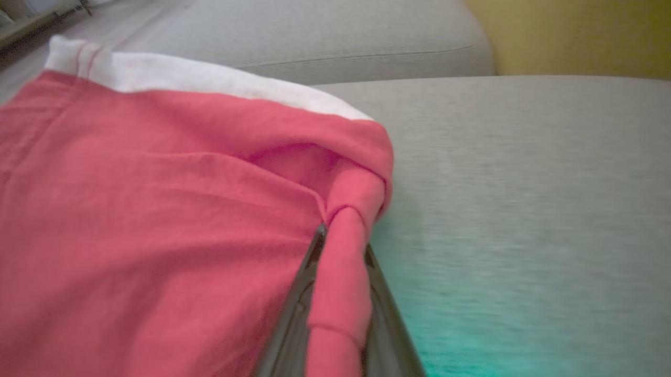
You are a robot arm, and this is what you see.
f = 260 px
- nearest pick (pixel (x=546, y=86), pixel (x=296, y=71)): pixel (x=546, y=86)
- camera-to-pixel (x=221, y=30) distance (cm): 39
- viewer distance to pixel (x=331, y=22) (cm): 36
